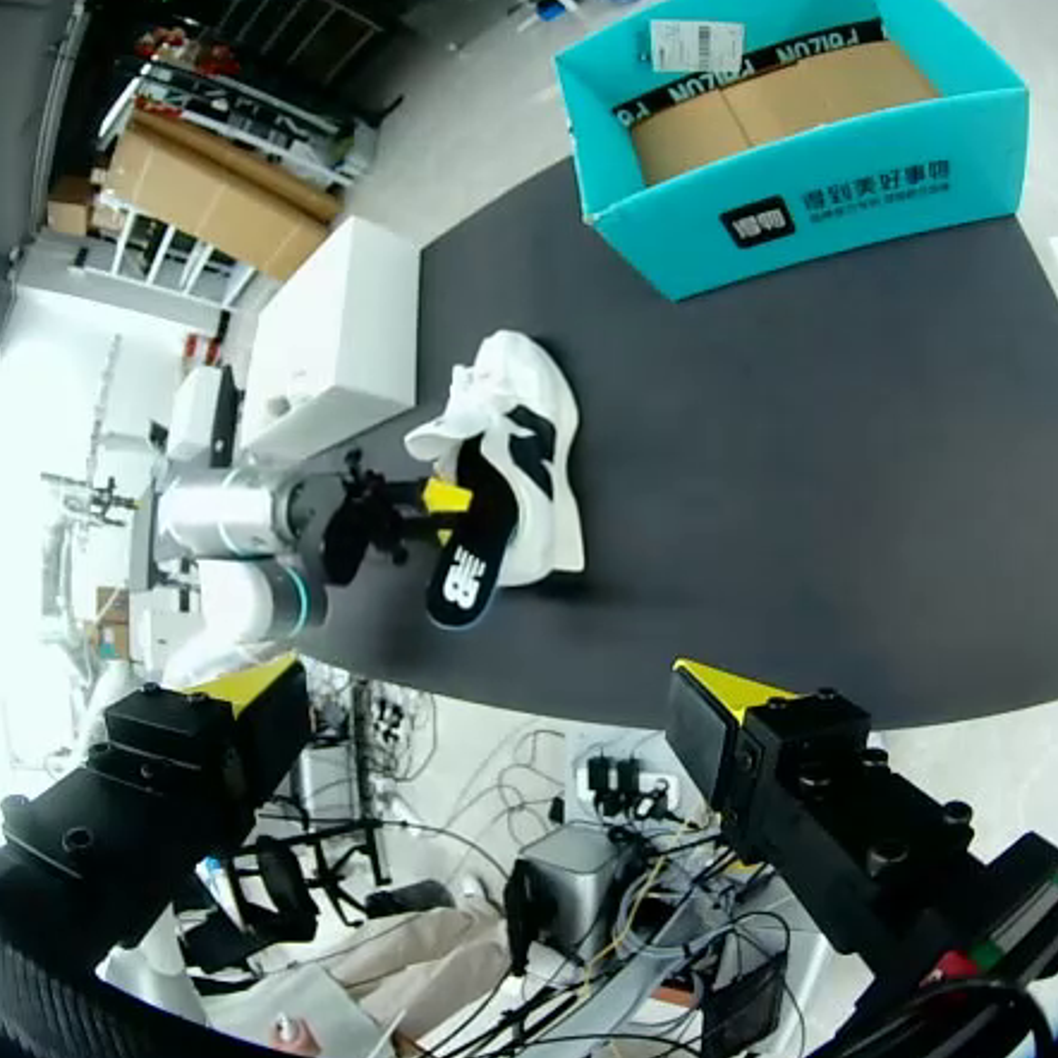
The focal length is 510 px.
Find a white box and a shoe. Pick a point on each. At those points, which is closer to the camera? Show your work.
White box: pixel (353, 386), depth ~ 65.6 cm
Shoe: pixel (501, 439), depth ~ 46.5 cm
Depths: 46.5 < 65.6
Closer to the camera: shoe
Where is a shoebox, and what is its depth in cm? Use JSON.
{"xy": [800, 106], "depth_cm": 35.3}
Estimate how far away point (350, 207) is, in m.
3.141
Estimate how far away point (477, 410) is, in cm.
46.5
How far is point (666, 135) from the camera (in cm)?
47.2
